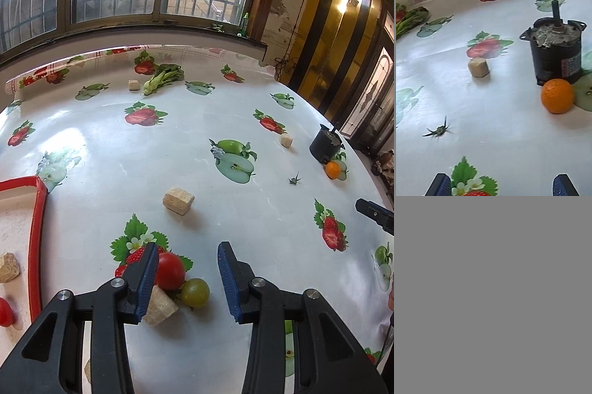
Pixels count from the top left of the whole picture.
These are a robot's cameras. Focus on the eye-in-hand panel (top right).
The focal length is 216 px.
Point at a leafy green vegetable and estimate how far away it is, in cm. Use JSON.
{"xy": [402, 28], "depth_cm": 44.3}
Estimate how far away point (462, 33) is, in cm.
37.7
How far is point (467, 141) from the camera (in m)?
0.216
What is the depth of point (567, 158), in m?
0.182
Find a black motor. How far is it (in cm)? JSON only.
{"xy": [556, 53], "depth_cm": 20.5}
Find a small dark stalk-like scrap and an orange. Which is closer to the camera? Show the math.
Small dark stalk-like scrap: at (439, 131), depth ≈ 23.1 cm
Orange: at (557, 96), depth ≈ 20.2 cm
Comparison: 20.2 < 23.1
Closer: orange
